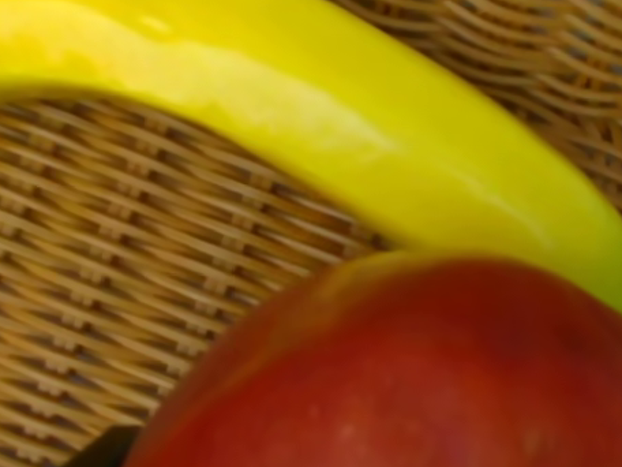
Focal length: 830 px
Query: If the weave seen at (107, 309) should be pushed toward the banana seen at (313, 103), do the fingers go on its right or left side in the camera image?
Result: Left.
Query: Which horizontal direction in the image must a gripper holding the banana seen at (313, 103) go to deliver it to the weave seen at (107, 309), left or right?
Result: Left.
Query: In a coordinate system for this image where y increases upward, would the banana seen at (313, 103) get a higher y value than the weave seen at (107, 309)?
Result: Yes.
